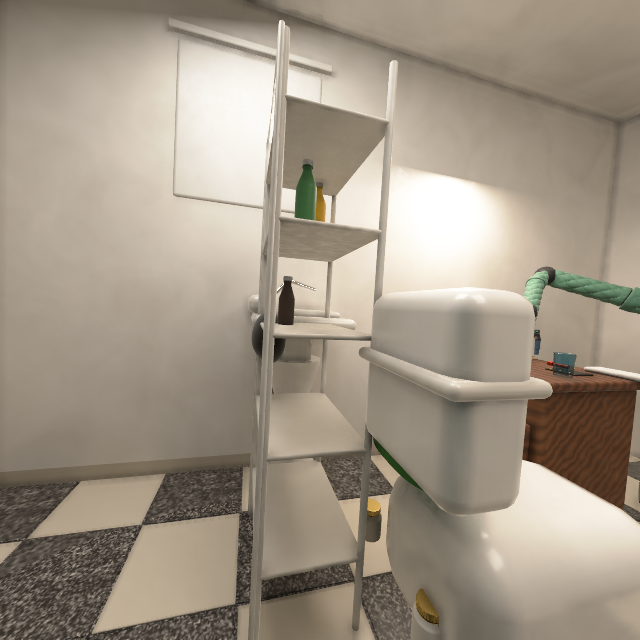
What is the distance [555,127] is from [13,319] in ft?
11.766

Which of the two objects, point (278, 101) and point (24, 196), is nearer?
point (278, 101)

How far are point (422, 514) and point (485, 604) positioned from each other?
18.2cm

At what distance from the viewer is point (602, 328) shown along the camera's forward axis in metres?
2.246

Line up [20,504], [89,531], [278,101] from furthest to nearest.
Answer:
[20,504]
[89,531]
[278,101]

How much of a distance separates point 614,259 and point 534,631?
9.153 ft

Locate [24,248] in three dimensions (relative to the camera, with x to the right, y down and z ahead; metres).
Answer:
(-1.391, -0.337, 1.292)

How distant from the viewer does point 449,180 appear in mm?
1844

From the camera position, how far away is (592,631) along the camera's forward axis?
1.803 ft

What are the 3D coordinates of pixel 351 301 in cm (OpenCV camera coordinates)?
(19.7, -11.6, 171.8)

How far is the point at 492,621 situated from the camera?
50.6 centimetres

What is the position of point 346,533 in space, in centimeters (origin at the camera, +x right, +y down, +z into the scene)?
(8.7, 69.8, 89.7)

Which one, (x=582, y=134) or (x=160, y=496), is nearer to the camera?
(x=160, y=496)

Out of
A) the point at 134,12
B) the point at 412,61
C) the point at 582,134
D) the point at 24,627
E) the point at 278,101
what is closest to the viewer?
the point at 278,101

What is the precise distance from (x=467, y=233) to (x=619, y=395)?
1232 mm

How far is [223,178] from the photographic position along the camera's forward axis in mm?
1482

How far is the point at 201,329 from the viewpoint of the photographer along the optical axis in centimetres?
150.8

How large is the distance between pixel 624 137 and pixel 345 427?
3.187 metres

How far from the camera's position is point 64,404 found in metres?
1.368

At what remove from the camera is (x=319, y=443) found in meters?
0.813

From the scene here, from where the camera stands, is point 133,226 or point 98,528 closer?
point 98,528

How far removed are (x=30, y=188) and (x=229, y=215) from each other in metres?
0.887

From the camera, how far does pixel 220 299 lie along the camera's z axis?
1.524 metres
